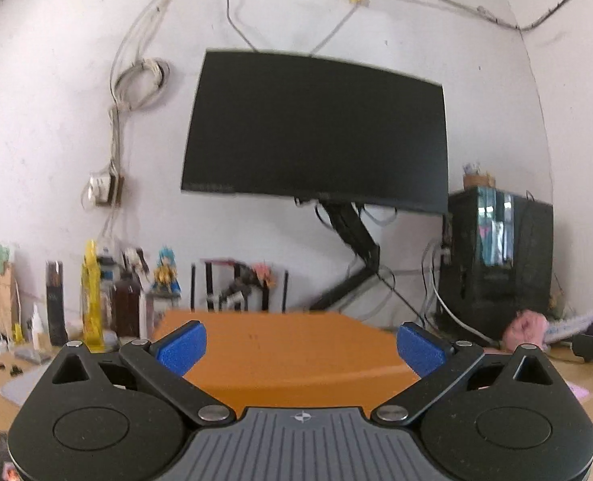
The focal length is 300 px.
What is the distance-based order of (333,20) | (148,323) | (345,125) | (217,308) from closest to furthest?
(148,323), (345,125), (217,308), (333,20)

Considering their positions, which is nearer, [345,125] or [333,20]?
[345,125]

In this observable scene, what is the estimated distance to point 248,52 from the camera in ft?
1.940

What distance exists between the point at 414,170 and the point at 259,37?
715 millimetres

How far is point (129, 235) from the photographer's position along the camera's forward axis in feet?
2.702

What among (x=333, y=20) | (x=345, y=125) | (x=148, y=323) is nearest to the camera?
(x=148, y=323)

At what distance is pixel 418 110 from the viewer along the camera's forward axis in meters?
0.629

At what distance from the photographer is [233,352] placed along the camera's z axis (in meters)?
0.274

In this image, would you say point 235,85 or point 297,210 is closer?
point 235,85

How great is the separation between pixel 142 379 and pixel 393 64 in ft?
3.674

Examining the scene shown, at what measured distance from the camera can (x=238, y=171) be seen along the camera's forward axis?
1.937ft

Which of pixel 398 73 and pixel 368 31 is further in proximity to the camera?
pixel 368 31

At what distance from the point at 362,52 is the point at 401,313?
0.887 metres

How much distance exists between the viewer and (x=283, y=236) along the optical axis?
2.787ft

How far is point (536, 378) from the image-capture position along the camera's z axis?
6.5 cm

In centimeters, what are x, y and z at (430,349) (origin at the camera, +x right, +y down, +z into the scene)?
(4.9, 4.0, 9.7)

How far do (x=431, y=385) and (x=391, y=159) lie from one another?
618mm

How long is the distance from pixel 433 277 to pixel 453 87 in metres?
0.711

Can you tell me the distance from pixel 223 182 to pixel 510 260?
801 mm

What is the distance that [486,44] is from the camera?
3.026 ft

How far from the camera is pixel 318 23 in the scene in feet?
2.871

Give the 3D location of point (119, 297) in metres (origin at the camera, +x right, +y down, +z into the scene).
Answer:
(-0.368, 0.113, 0.537)

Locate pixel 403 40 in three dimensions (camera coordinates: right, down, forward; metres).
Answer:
(0.393, -0.758, 0.895)
